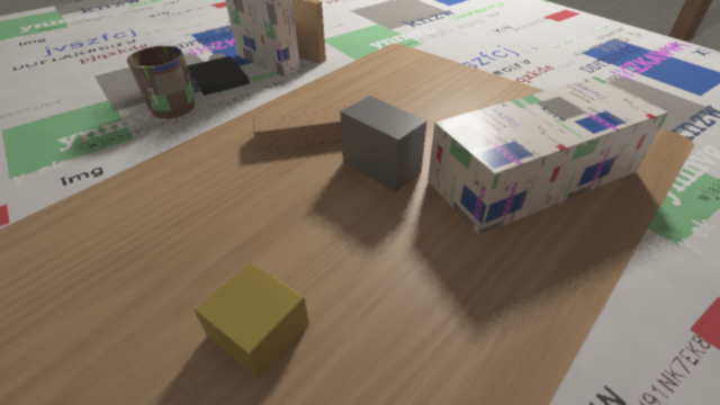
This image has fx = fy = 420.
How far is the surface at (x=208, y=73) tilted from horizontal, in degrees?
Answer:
0°
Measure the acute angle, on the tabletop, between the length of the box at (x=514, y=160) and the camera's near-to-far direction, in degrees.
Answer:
65°
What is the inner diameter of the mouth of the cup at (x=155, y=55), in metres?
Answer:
0.051 m
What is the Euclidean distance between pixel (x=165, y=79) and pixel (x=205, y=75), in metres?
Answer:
0.086 m
